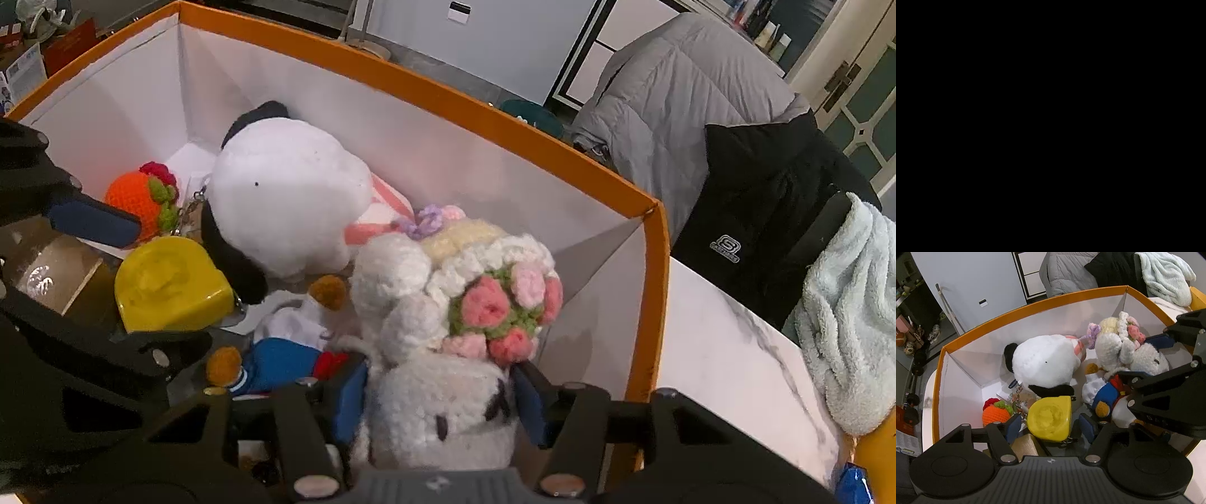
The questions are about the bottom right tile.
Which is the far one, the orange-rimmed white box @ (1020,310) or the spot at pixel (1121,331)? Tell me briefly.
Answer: Farther: the orange-rimmed white box @ (1020,310)
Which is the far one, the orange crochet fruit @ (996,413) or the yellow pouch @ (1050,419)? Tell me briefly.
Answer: Farther: the orange crochet fruit
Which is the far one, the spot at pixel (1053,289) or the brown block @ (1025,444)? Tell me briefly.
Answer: Farther: the spot at pixel (1053,289)
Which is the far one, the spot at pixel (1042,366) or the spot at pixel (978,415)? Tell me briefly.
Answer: Farther: the spot at pixel (978,415)
